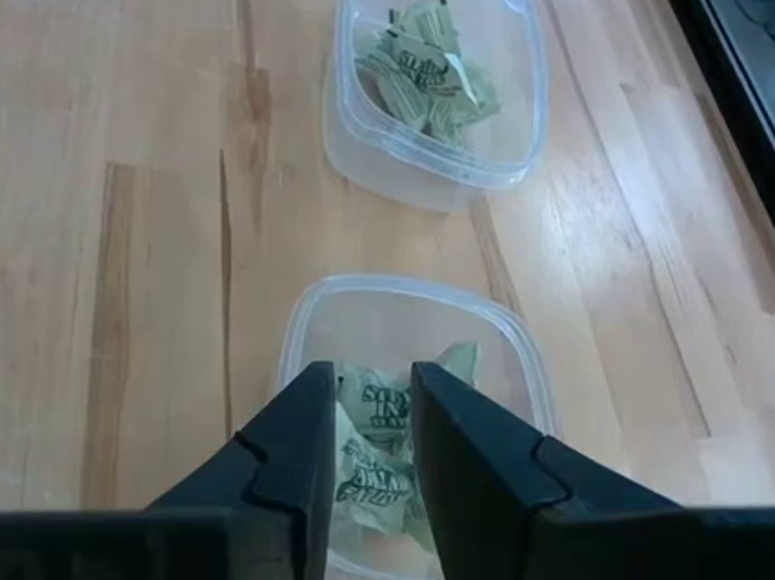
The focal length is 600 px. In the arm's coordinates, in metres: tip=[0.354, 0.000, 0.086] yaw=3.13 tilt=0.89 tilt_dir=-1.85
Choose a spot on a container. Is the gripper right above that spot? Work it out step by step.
Container: at (395, 308)
Where the gripper would land: (265, 485)
Offset right in the image ~ 0.027 m
Offset up in the image ~ 0.046 m
Image right, in the arm's axes = (cos(yaw), sin(yaw)) = (cos(3.13), sin(3.13)) = (-1.000, 0.012)
Image up, in the arm's axes = (-sin(yaw), cos(yaw)) = (-0.012, -1.000)
Move = offset right * image right + offset up * image up = 0.027 * (-1.000, 0.012) + 0.046 * (-0.012, -1.000) = (-0.028, -0.046) m
Goal = tip + move = (0.354, 0.000) + (-0.028, -0.046) = (0.326, -0.046) m
Distance to move = sqrt((-0.028)**2 + (-0.046)**2) = 0.054 m
Lined up (within 0.02 m)? 0.054 >= 0.02, so no
